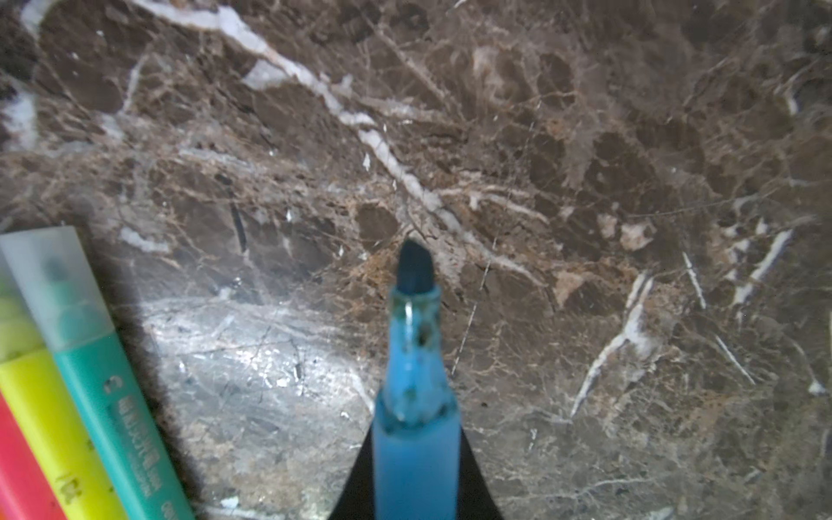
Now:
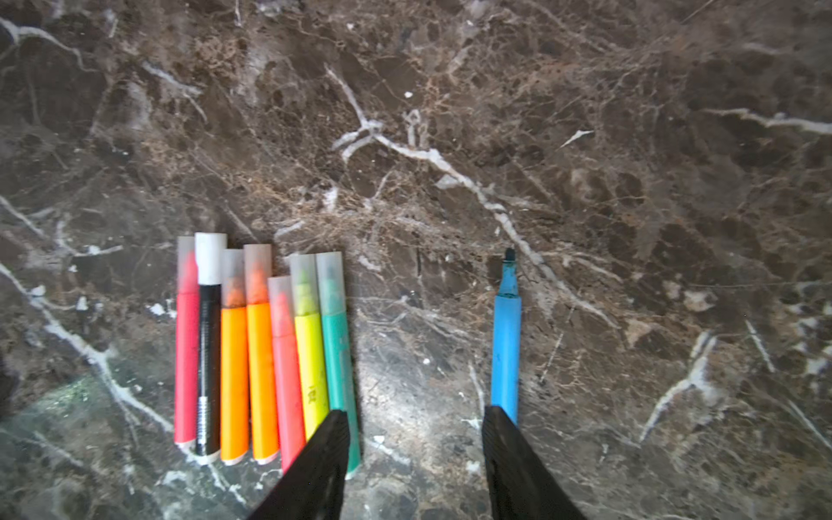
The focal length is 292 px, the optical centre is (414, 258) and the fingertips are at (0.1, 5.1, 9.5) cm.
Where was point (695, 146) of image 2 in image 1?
[639, 9]
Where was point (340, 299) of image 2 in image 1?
[93, 314]
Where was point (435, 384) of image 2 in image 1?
[302, 410]
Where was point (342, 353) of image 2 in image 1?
[123, 402]
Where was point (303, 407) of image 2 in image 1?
[61, 511]
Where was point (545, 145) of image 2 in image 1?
[429, 4]
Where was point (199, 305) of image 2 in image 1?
out of view
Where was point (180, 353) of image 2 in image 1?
out of view
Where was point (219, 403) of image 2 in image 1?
out of view
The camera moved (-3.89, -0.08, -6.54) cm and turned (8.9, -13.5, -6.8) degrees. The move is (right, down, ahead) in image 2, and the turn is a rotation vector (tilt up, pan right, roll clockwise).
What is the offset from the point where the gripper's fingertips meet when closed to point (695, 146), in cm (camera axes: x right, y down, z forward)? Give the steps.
Match in image 1: (639, 9)
Lens distortion: small
Without the rotation = (639, 9) rotated by (-8.9, 13.5, 6.8) degrees = (768, 64)
Parallax in y = 64 − 146 = -82 px
Pixels from centre = 64 − 258 = -194 px
Depth = (focal length × move down − pixels from centre × move ahead) / parallax = (292 × (-0.08) − (-194) × (-6.54)) / (-82) = (-23.36 − 1268.76) / (-82) = -1292.12 / (-82) = 15.8 cm
Right of the camera ≈ 15.3 cm
Down from the camera ≈ -5.6 cm
From the fingertips = (right, down, depth) − fingertips = (15.3, -5.6, 15.8) − (0.1, 5.1, 9.5) = (15.2, -10.7, 6.3) cm
Between the fingers? no
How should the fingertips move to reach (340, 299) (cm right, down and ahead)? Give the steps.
Match in image 1: (93, 314)
Lens distortion: small
Without the rotation = (93, 314) rotated by (-8.9, 13.5, 6.8) degrees = (203, 318)
Parallax in x = 203 − 340 = -137 px
Pixels from centre = 203 − 414 = -211 px
Depth = (focal length × move right − pixels from centre × move ahead) / parallax = (292 × (-3.89) − (-211) × (-6.54)) / (-137) = (-1135.88 − 1379.94) / (-137) = -2515.82 / (-137) = 18.4 cm
Right of the camera ≈ -4.7 cm
Down from the camera ≈ 2.4 cm
From the fingertips = (right, down, depth) − fingertips = (-4.7, 2.4, 18.4) − (0.1, 5.1, 9.5) = (-4.8, -2.7, 8.9) cm
Between the fingers? no
